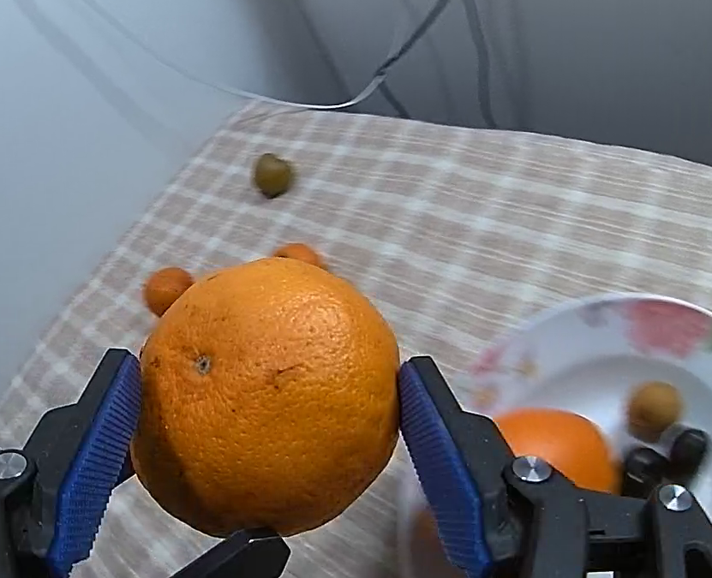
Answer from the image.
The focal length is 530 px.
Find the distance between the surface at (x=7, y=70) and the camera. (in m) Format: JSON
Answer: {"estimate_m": 0.333}
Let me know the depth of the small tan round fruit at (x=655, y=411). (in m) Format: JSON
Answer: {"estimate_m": 0.197}
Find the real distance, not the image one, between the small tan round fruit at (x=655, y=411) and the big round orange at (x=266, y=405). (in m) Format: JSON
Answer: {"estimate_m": 0.179}
